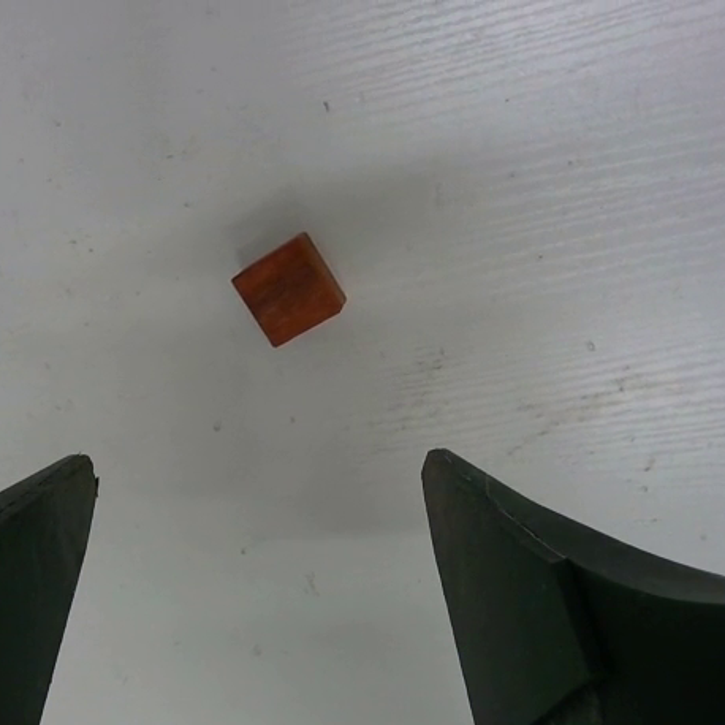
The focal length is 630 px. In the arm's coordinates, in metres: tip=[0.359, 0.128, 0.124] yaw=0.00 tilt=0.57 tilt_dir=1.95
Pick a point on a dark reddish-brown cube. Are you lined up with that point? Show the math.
Dark reddish-brown cube: at (288, 288)
Spot straight below the gripper: (326, 349)
Error right in the image: about -0.011 m
Error up in the image: about 0.026 m
Image right, in the arm's axes = (cos(yaw), sin(yaw)) = (cos(0.00), sin(0.00)) = (1.000, 0.000)
Image up, in the arm's axes = (-sin(yaw), cos(yaw)) = (0.000, 1.000)
Move = error right * image right + error up * image up = -0.011 * (1.000, 0.000) + 0.026 * (0.000, 1.000) = (-0.011, 0.026) m
New position = tip + move = (0.359, 0.128) + (-0.011, 0.026) = (0.348, 0.154) m
Length of the move = sqrt((-0.011)^2 + 0.026^2) = 0.028 m
Lined up (within 0.02 m)? 0.028 >= 0.02, so no
